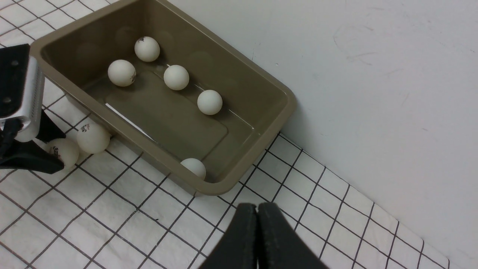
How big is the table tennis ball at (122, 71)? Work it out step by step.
Real size ≈ 4.0 cm
Endpoints: (117, 85), (126, 60)
Apparent size = √((126 − 117)² + (85 − 60)²) = 27 px
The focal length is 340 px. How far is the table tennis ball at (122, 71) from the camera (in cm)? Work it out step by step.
Depth = focal length × real size ÷ apparent size = 340 × 4.0 ÷ 27 = 50.4 cm
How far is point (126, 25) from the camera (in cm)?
52.2
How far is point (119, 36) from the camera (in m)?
0.522
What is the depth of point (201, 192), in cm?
37.5
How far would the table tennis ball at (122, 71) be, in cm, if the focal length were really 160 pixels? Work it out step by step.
Depth = focal length × real size ÷ apparent size = 160 × 4.0 ÷ 27 = 23.7 cm
